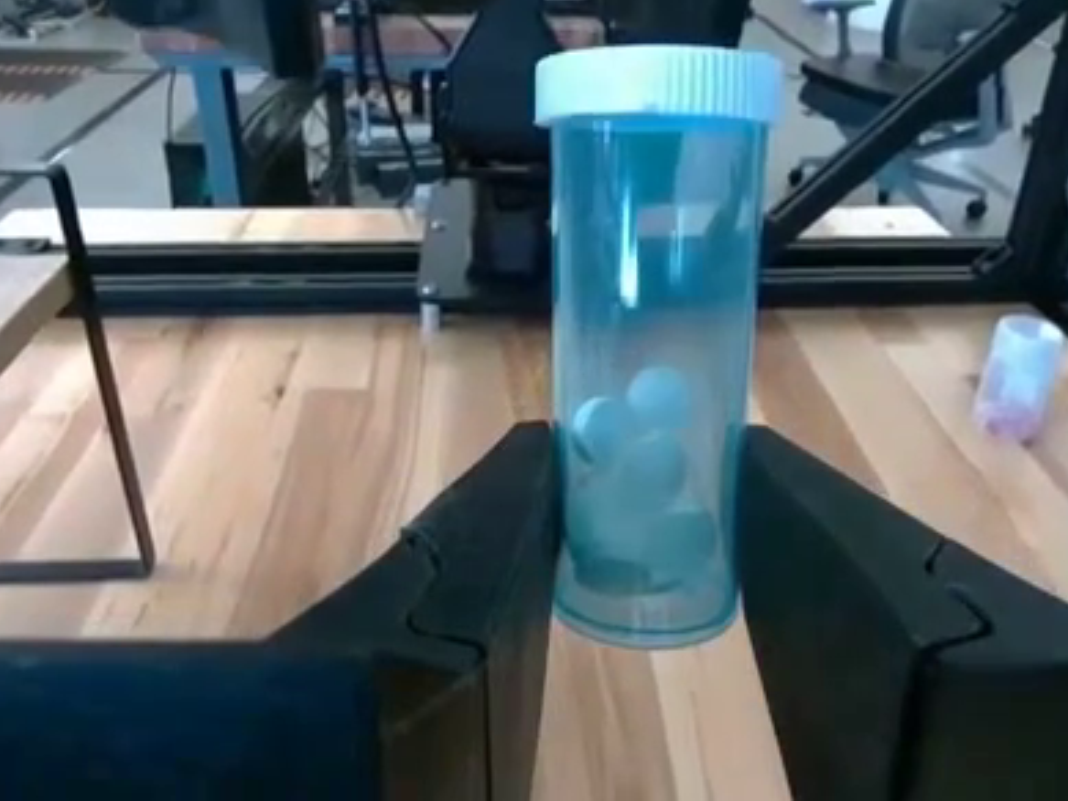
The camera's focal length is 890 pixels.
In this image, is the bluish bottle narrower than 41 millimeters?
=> Yes
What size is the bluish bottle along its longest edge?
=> 63 millimeters
